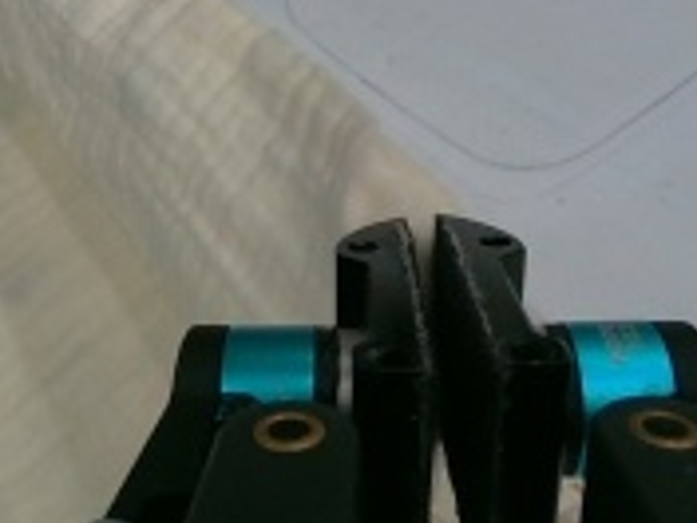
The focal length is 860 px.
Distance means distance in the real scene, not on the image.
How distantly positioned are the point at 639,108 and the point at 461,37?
0.214ft

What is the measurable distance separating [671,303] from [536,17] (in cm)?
11.5

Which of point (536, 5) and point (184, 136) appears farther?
point (536, 5)

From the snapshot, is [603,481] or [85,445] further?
[85,445]

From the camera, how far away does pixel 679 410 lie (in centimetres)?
7.2

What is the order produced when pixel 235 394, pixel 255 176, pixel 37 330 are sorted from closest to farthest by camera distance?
1. pixel 235 394
2. pixel 255 176
3. pixel 37 330

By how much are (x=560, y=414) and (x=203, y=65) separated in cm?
14.4

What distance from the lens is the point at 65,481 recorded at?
0.217m

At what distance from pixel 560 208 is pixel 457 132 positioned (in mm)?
42

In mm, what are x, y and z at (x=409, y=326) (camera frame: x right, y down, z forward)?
(6, 6, 85)

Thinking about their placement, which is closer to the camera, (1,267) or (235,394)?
(235,394)

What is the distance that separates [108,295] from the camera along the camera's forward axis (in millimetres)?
251

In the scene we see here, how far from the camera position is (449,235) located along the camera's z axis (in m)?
0.112

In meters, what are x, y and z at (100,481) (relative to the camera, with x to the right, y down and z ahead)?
(-0.062, 0.055, 0.214)

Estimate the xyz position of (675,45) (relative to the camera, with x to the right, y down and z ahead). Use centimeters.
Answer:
(9.7, -6.4, 25.7)

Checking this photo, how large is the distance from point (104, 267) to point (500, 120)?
126 millimetres

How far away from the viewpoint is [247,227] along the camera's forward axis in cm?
18.1

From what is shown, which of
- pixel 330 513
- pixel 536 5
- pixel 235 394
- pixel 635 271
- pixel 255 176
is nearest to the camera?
pixel 330 513

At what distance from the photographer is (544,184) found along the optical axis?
238 mm

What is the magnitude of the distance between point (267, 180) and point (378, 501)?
0.359 feet

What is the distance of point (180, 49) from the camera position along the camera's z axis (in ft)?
0.665

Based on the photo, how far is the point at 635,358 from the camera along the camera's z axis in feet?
0.262

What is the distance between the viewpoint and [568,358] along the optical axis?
79mm
